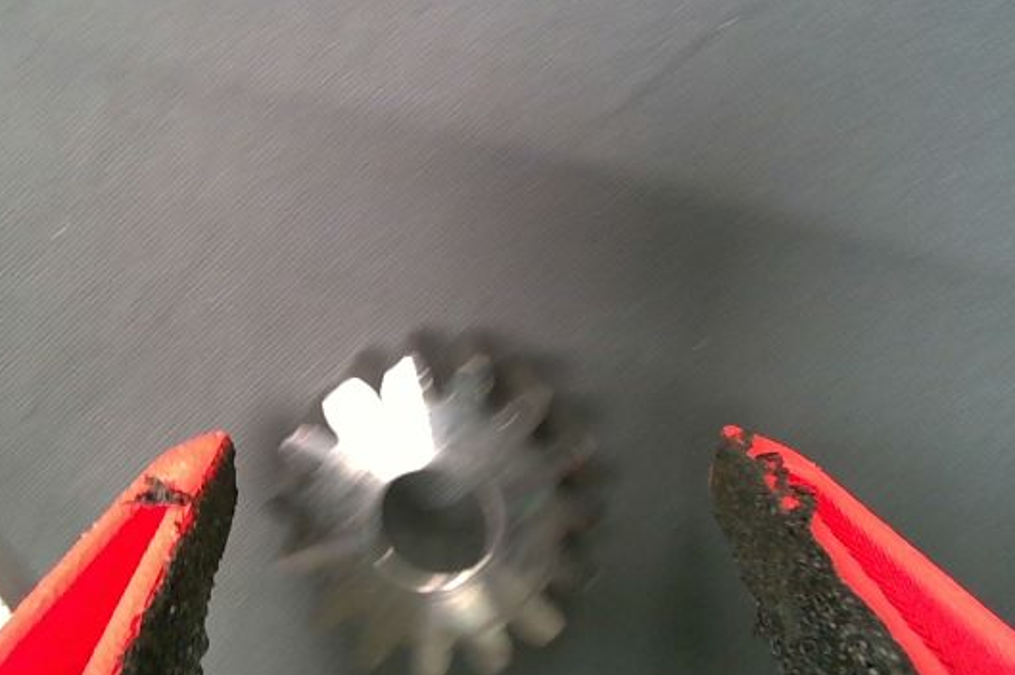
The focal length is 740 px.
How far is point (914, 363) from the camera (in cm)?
11.3
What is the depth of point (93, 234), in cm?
11.8
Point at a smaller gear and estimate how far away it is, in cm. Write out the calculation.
Position in the image: (432, 505)
Endpoints: (294, 515), (587, 523)
Apparent span = sqrt((587 - 294)^2 + (523 - 515)^2) = 293 px
Real span ≈ 3.9 cm
Depth = focal length * real span / apparent span = 740 * 3.9 / 293 = 9.8 cm
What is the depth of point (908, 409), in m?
0.11
